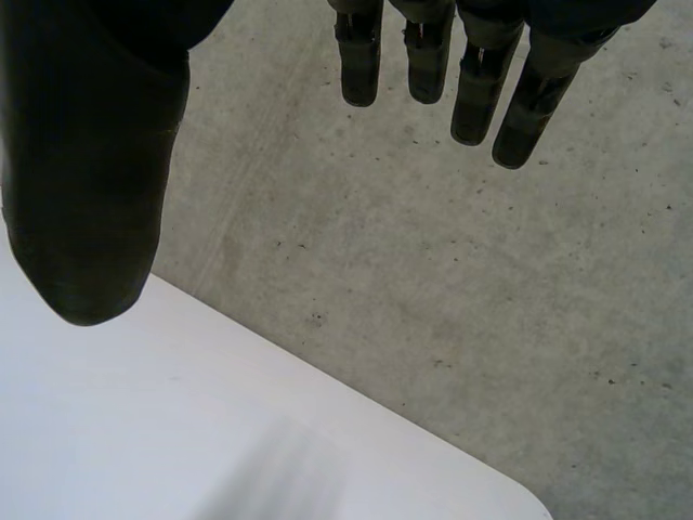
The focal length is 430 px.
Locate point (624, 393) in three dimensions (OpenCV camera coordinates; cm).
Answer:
(41.6, 20.3, 62.4)

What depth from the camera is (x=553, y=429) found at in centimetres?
64.7

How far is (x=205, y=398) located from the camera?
0.507m

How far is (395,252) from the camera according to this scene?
663 millimetres

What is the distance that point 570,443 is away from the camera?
645 millimetres

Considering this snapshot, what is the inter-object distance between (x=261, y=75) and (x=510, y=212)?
0.439 m

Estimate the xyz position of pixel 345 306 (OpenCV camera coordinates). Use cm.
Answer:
(0.5, 7.9, 68.6)

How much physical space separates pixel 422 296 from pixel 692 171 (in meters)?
0.407

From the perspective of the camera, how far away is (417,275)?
661 millimetres

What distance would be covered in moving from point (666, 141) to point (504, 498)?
0.552m

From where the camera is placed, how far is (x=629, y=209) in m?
0.599

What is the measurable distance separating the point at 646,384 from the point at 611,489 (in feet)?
0.566

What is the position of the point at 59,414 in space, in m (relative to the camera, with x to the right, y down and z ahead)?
(-0.266, 0.148, 0.396)

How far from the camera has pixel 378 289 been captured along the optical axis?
674mm

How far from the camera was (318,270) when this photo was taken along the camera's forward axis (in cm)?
68.7

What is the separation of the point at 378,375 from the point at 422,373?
0.232 ft

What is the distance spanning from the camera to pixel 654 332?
0.608 m

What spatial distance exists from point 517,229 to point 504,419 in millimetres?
296
